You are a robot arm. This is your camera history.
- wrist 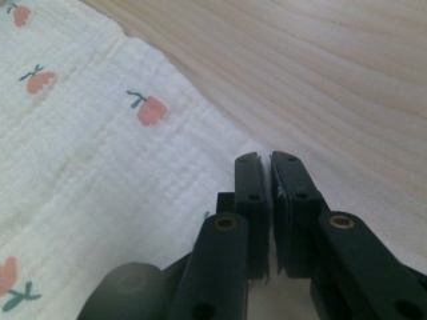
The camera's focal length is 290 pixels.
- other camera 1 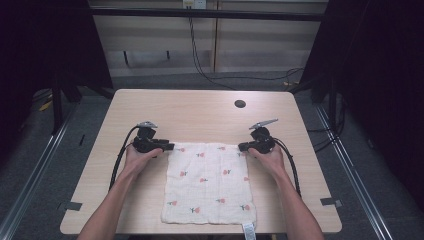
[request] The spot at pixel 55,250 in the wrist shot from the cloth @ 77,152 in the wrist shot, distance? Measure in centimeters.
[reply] 4.6
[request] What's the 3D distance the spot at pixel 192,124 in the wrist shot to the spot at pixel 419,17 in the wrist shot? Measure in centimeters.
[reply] 11.5
